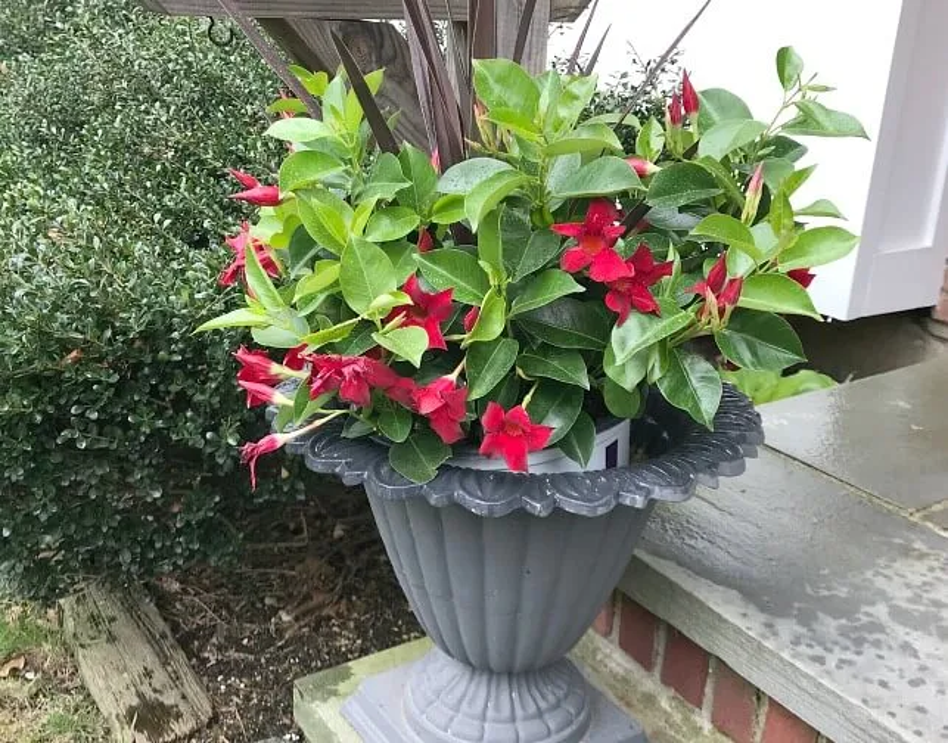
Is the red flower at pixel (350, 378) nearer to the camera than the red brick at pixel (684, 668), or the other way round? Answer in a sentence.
For the red brick at pixel (684, 668) versus the red flower at pixel (350, 378), closer to the camera is the red flower.
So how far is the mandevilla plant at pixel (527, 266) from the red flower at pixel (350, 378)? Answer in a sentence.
The mandevilla plant at pixel (527, 266) and the red flower at pixel (350, 378) sit about 18.9 cm from each other.
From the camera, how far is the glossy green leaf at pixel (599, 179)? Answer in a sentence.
The z-distance from the camera to the glossy green leaf at pixel (599, 179) is 125.9 cm.
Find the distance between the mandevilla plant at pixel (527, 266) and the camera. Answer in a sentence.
Along the camera's viewing axis, the mandevilla plant at pixel (527, 266) is 129.0 cm out.
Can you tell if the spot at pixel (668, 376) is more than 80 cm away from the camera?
Yes
